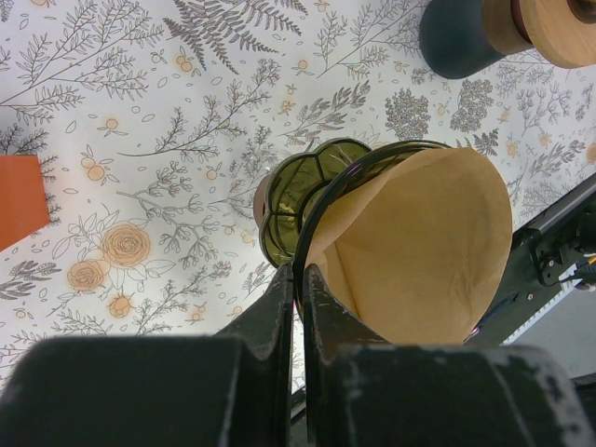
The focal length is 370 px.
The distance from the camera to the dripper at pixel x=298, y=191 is 0.168 m.
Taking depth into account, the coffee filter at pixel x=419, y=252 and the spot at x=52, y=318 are 0.303 m apart.
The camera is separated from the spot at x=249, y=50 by 0.325 m.
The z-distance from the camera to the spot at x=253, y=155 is 0.343 m.
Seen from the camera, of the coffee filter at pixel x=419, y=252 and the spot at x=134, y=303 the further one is the spot at x=134, y=303.
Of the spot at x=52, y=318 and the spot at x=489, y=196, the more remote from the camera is the spot at x=52, y=318.
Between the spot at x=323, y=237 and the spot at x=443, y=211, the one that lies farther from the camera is the spot at x=443, y=211.
